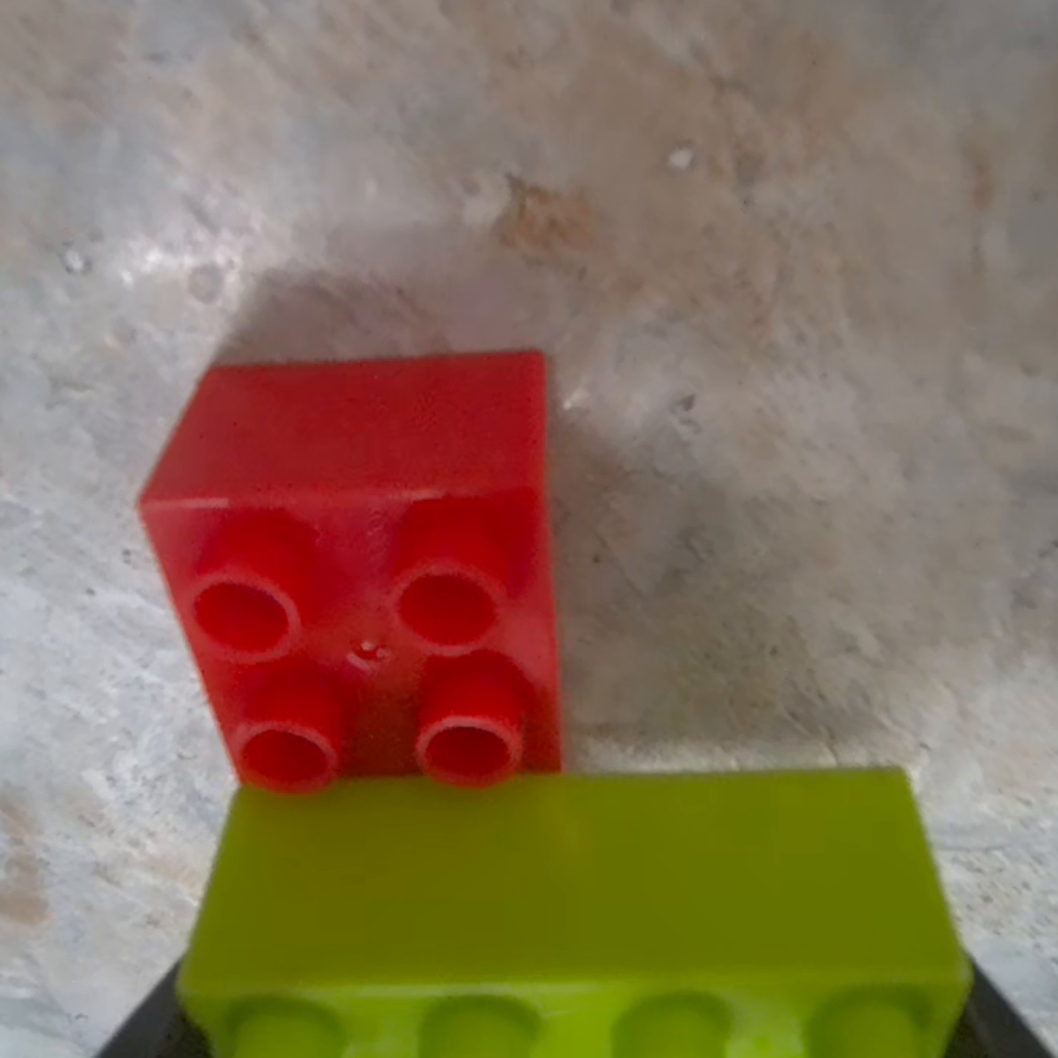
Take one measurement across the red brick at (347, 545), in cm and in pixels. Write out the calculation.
Real size ≈ 3.4 cm
Edges: (339, 363), (358, 777)
Size in the image = √((358 - 339)² + (777 - 363)²) = 414 px
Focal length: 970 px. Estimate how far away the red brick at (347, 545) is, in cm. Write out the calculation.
Depth = focal length · real size / size in the image = 970 · 3.4 / 414 = 8.0 cm
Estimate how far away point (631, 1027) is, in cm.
7.6
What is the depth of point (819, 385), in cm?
8.0
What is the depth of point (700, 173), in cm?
7.1
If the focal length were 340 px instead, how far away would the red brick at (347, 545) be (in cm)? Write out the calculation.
Depth = focal length · real size / size in the image = 340 · 3.4 / 414 = 2.8 cm
